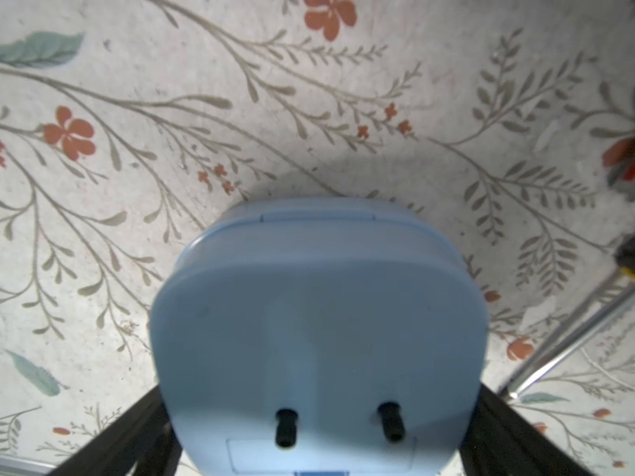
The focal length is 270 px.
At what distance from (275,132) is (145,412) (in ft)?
0.279

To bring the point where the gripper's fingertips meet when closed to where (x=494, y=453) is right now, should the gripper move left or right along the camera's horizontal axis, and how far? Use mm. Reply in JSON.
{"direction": "right", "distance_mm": 45}

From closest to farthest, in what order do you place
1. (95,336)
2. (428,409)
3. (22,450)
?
(428,409)
(95,336)
(22,450)

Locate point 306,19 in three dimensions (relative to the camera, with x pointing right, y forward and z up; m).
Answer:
(-0.003, 0.075, 0.058)

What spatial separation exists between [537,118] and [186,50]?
0.111 metres

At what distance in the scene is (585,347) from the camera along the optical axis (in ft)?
0.393

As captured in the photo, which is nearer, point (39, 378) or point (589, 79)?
point (589, 79)

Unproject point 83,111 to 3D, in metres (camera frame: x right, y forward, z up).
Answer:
(-0.075, 0.086, 0.038)

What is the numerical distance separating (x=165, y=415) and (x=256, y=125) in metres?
0.086

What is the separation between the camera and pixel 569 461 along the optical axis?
2.24 inches

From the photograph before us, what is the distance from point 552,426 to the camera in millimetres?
141

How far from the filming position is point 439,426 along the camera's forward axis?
0.249 ft

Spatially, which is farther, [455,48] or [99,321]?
[99,321]

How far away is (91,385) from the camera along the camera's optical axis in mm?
134

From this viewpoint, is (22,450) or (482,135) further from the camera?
(22,450)

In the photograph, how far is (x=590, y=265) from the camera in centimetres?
10.3

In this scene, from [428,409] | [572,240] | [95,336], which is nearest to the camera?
[428,409]

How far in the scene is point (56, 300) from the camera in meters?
0.115

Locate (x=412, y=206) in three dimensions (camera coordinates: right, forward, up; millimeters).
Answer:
(35, 96, 11)

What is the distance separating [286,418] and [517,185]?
10.2 cm

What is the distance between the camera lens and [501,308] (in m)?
0.112

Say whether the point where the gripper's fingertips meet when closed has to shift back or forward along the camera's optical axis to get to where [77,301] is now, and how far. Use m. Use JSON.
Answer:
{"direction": "forward", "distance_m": 0.019}

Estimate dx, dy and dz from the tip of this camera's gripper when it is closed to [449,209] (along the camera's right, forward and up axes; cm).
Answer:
(4.6, 0.0, 5.9)

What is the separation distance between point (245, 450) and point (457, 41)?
127mm

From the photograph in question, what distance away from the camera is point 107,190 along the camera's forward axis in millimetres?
96

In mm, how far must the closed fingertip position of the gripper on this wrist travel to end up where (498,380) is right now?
92

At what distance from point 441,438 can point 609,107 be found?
0.358 feet
